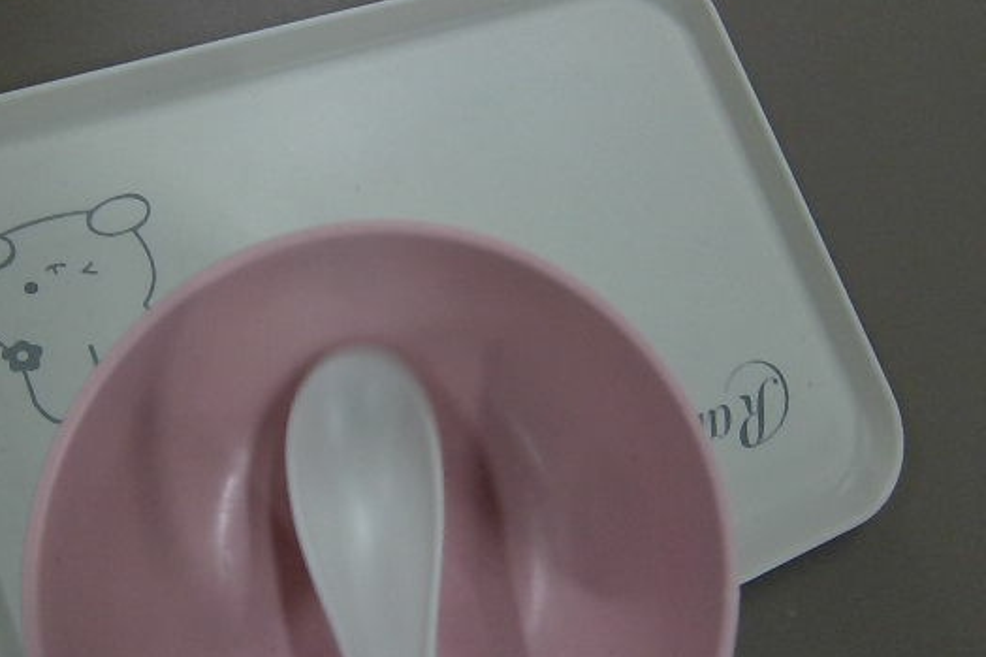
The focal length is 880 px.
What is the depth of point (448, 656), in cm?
21.8
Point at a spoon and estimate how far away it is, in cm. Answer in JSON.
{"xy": [365, 452], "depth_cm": 20.9}
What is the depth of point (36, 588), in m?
0.154
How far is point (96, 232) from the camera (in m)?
0.270
